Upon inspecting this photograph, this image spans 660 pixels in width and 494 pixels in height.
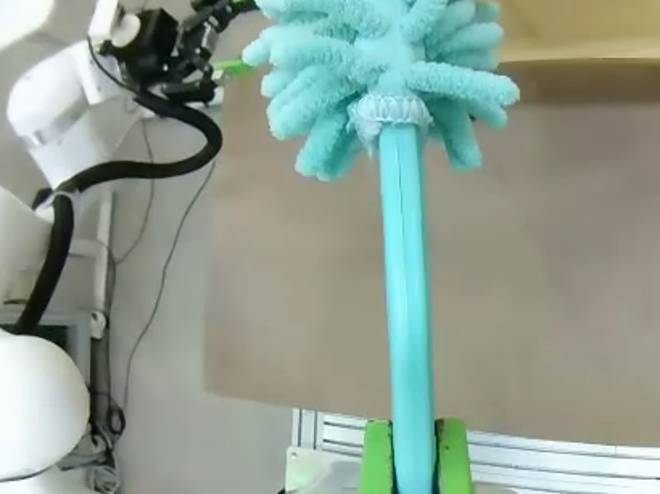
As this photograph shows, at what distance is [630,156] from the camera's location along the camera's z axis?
621 millimetres

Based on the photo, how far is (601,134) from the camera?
64.4 centimetres

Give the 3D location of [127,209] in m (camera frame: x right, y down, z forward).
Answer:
(-0.918, -0.176, 2.569)

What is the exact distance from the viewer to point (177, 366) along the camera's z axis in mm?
2297

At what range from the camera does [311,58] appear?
0.130 m

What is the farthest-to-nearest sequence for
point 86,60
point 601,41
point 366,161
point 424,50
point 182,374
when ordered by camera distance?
1. point 182,374
2. point 366,161
3. point 86,60
4. point 601,41
5. point 424,50

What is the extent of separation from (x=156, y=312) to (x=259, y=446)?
73.6 cm

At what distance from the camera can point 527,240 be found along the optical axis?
67.8 cm

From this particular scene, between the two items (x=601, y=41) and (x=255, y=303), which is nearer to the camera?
(x=601, y=41)

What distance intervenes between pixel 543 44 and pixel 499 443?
1.679 feet

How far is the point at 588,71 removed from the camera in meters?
0.660

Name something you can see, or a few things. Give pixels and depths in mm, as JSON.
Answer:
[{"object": "teal duster", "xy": [375, 16], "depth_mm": 127}]

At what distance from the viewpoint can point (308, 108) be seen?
5.27 inches

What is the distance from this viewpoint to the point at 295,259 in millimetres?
856

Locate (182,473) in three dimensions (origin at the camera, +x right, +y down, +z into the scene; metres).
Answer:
(-0.611, 0.912, 2.223)

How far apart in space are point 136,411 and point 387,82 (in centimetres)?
253.9

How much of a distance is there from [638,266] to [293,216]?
485mm

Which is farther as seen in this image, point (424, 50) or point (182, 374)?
point (182, 374)
